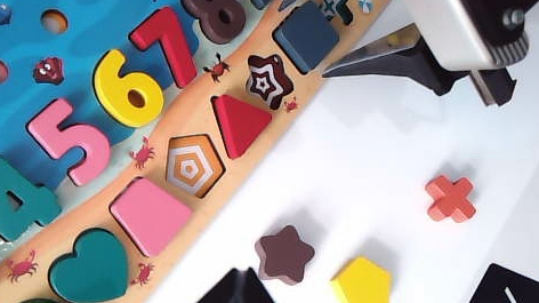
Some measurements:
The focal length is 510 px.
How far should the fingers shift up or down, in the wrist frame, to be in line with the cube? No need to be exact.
Up by 3 cm.
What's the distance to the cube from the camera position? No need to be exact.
33 cm.
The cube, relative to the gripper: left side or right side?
Right.
